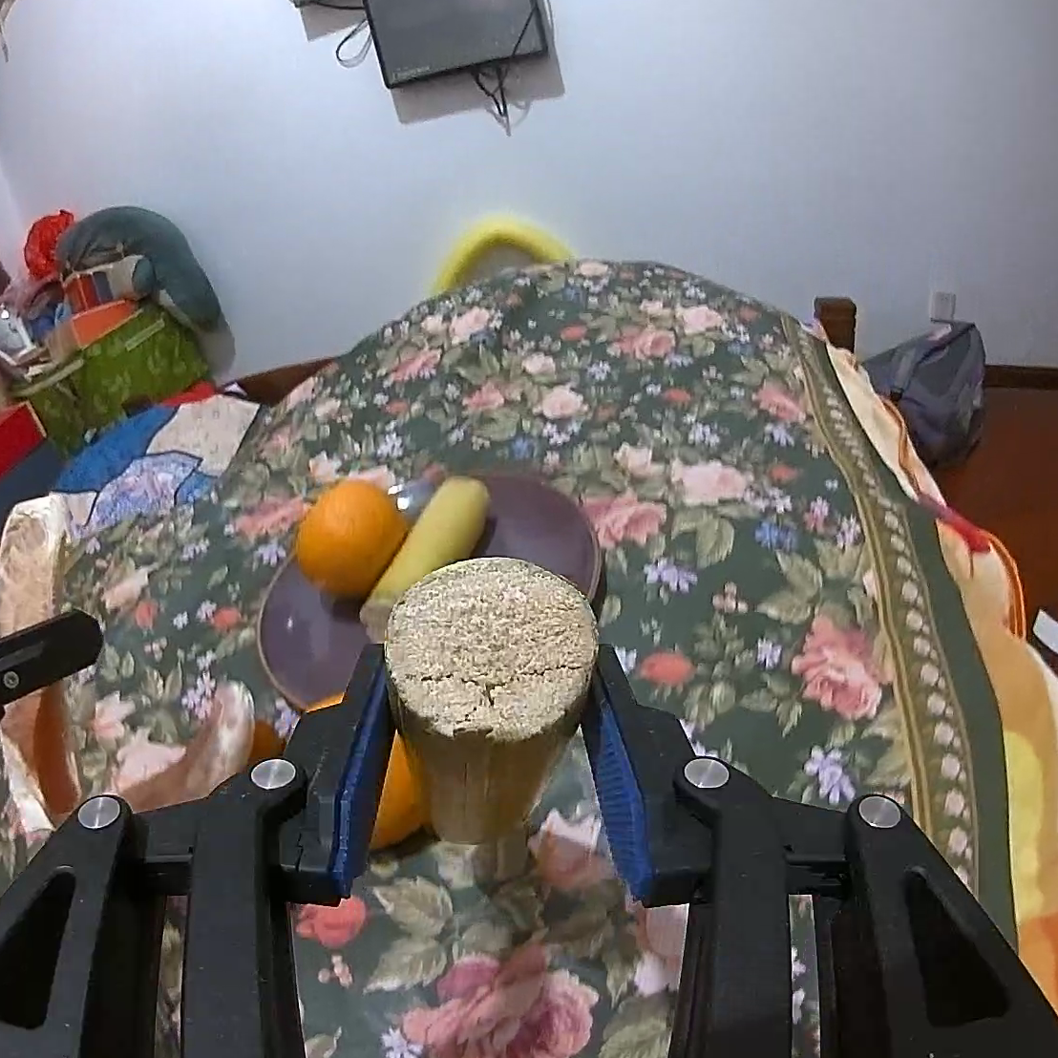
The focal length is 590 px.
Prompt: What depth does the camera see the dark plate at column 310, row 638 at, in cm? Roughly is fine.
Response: It's roughly 32cm from the lens.

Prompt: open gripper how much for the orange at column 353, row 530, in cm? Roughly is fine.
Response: It's about 5cm across.

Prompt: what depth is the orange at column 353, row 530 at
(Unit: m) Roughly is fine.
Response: It's about 0.31m away.

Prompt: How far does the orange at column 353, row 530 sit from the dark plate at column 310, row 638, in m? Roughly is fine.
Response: Looks like 0.07m.

